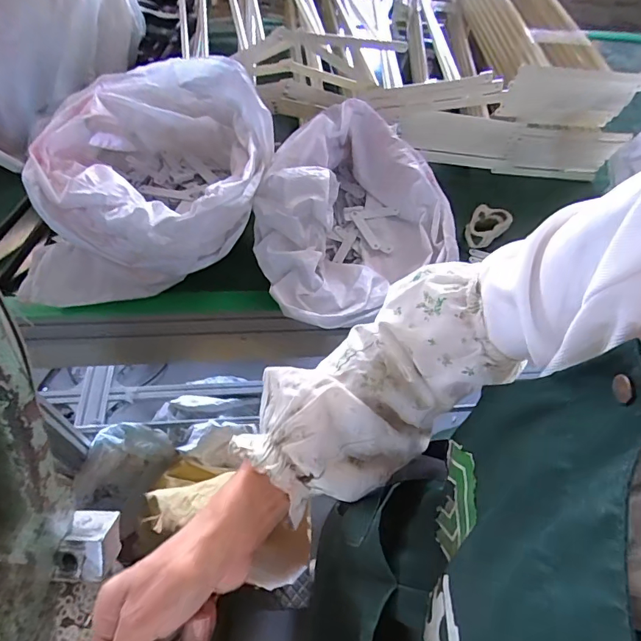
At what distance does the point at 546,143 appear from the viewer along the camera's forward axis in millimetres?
885

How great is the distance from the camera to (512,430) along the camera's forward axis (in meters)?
0.25

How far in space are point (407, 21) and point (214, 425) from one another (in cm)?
130.5

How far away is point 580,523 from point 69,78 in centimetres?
103.3

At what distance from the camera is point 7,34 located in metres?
0.77

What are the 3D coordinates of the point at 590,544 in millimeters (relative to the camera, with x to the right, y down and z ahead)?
(96, 79, 155)

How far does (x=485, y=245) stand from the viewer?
0.81 meters

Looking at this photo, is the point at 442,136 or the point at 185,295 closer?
the point at 185,295

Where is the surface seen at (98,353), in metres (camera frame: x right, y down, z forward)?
(-0.402, 0.059, 0.789)

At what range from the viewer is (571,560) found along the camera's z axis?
162 millimetres

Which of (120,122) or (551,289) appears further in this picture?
(120,122)

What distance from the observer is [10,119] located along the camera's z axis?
81.5cm

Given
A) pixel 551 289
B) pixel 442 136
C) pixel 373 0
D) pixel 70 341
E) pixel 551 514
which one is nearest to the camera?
pixel 551 514

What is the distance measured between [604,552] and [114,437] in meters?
1.28

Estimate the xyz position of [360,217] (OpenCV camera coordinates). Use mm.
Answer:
(69, -178, 757)

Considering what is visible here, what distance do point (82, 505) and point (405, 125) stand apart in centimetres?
124.0

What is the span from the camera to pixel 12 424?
14.8cm

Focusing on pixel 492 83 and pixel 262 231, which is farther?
pixel 492 83

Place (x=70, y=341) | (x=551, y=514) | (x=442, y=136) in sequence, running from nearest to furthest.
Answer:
(x=551, y=514)
(x=70, y=341)
(x=442, y=136)

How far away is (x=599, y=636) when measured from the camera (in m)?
0.14

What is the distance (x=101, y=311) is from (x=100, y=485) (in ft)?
2.56

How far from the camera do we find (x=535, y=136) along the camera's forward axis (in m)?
0.87

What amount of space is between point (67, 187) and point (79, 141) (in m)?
0.10
